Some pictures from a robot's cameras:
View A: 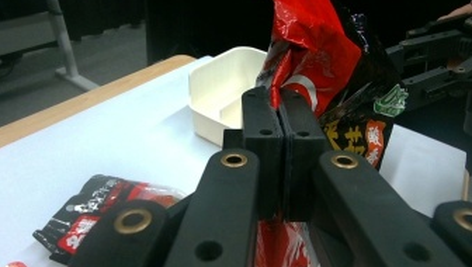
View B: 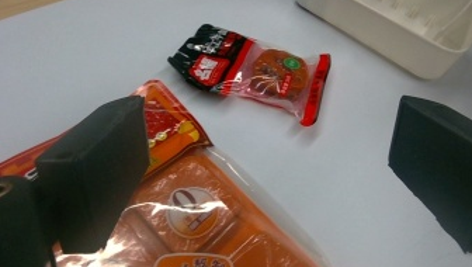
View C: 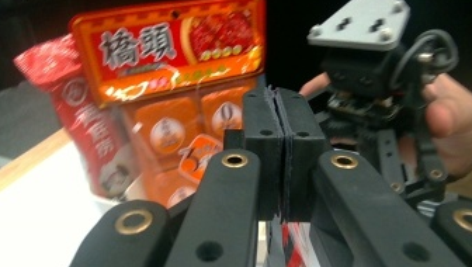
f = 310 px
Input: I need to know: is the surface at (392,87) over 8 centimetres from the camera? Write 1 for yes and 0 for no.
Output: 1
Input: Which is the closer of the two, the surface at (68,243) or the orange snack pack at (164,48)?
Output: the orange snack pack at (164,48)
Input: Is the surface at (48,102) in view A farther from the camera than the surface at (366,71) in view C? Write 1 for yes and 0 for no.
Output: 1
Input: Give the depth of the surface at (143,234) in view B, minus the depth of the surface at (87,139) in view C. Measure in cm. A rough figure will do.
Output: -11 centimetres
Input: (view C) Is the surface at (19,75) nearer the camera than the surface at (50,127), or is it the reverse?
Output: the surface at (50,127)
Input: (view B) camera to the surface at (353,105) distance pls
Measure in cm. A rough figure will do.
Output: 32 centimetres
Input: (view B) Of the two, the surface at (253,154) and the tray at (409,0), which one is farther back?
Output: the tray at (409,0)
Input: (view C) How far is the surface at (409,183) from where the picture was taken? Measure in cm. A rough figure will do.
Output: 16 centimetres
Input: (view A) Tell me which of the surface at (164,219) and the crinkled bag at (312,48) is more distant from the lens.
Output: the crinkled bag at (312,48)
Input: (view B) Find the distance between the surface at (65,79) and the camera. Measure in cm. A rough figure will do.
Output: 29 centimetres
